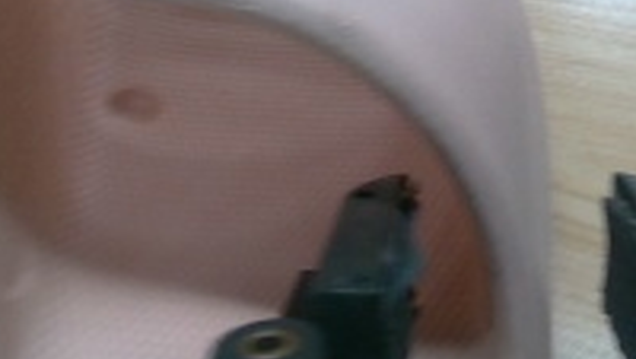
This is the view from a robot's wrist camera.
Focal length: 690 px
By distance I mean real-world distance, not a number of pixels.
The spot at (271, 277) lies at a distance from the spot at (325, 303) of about 6.5 cm.
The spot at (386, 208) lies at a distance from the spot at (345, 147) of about 5.2 cm.
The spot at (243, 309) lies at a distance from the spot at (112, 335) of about 2.3 cm.
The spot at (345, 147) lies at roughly 14.7 cm from the camera.
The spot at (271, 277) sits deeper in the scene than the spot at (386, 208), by 4.4 cm.
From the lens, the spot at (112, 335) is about 13.2 cm away.
